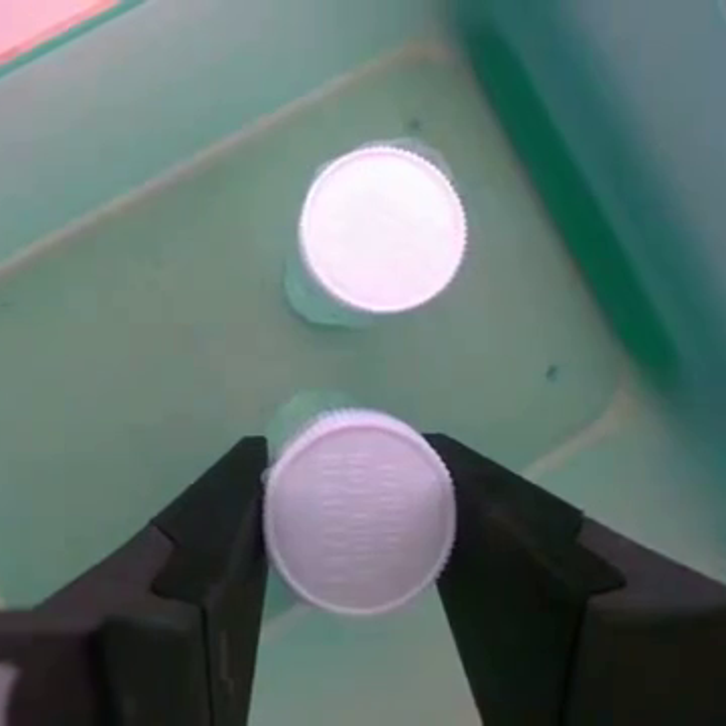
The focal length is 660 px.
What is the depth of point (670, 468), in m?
0.17
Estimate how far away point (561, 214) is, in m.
0.16
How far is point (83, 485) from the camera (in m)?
0.16
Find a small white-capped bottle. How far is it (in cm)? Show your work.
Location: (355, 511)
Edge pixels: (358, 408), (358, 614)
Apparent span = 614 - 408 = 206 px
Physical span ≈ 2.7 cm
Distance = focal length · physical span / apparent span = 660 · 2.7 / 206 = 8.7 cm
